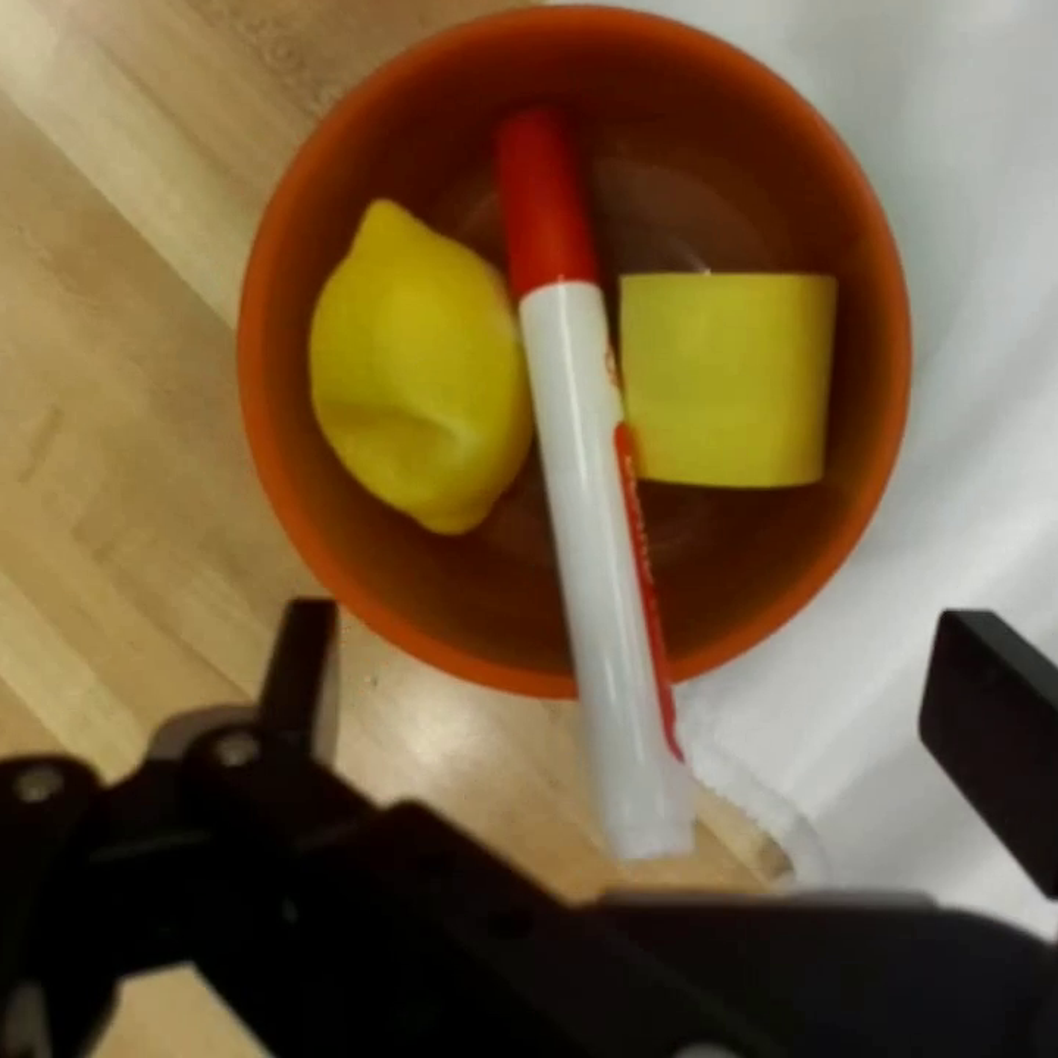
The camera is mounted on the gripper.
Can you measure the lemon at (418, 369) to the yellow cylinder at (729, 379)? Use a full sentence.
The 3D distance between the lemon and the yellow cylinder comes to 5.5 centimeters.
What's the spatial distance between the red cap at (550, 206) and the round bowl at (750, 582)? Use a full sentence.
Measured point to point, the red cap and the round bowl are 8.2 centimeters apart.
Let's figure out how wide the yellow cylinder is. Use a full sentence.
The yellow cylinder has a width of 3.6 centimeters.
What's the range from the camera to the red cap? Use a full sentence.
The depth of the red cap is 19.9 centimeters.
Give the depth of the lemon relative to the camera. Use a full sentence.
Along the camera's viewing axis, the lemon is 19.8 centimeters out.
distance camera the yellow cylinder
Use a full sentence.
The distance from the camera to the yellow cylinder is 18.5 centimeters.
